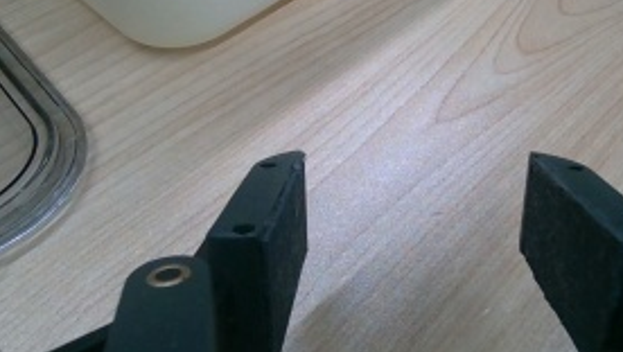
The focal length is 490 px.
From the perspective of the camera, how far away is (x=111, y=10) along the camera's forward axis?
0.166m

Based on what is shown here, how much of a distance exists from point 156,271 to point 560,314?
0.214ft

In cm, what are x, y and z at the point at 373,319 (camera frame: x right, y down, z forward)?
(1.5, 3.4, 11.5)

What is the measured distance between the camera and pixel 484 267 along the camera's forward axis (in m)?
0.120

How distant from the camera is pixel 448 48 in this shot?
167 mm

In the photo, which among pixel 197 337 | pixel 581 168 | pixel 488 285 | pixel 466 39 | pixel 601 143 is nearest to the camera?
pixel 197 337

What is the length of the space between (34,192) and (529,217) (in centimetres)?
12.7

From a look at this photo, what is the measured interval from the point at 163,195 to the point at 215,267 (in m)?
0.073

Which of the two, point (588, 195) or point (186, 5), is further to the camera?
point (186, 5)

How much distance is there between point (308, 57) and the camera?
0.555ft

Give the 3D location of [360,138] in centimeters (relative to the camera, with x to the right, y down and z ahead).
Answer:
(1.5, -1.1, 14.7)

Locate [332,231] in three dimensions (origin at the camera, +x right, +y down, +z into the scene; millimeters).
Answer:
(6, 14, 130)

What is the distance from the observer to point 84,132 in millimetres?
156

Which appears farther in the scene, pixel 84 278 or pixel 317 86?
pixel 317 86

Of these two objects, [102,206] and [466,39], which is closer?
[102,206]

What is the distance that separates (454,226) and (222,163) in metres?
0.068

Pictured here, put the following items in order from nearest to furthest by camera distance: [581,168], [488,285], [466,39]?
[581,168], [488,285], [466,39]

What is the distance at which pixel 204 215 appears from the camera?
0.446 ft

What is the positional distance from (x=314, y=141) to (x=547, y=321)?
8.0 centimetres

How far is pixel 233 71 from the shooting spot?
168 millimetres

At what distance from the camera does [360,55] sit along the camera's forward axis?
16.8cm

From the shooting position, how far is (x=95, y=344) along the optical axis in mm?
68

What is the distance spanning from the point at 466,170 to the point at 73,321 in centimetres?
10.7
